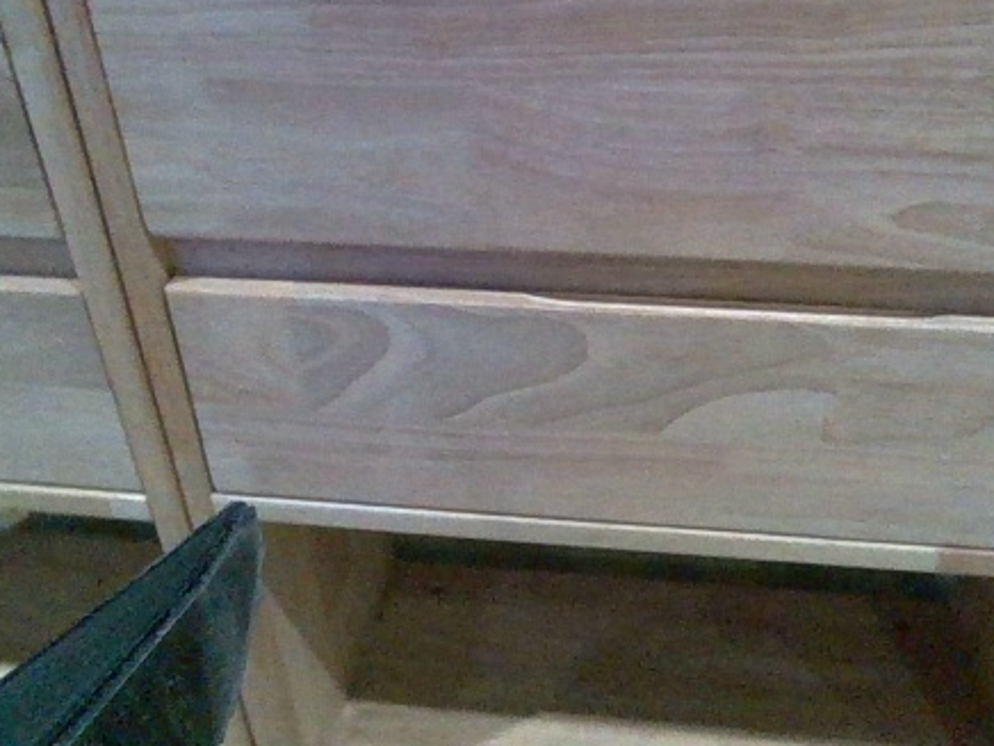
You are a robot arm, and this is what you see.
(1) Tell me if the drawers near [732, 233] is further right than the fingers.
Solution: Yes
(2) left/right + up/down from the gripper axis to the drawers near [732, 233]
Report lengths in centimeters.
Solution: 7.2 centimeters right, 9.2 centimeters down
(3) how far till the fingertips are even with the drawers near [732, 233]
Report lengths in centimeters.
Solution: 29.1 centimeters
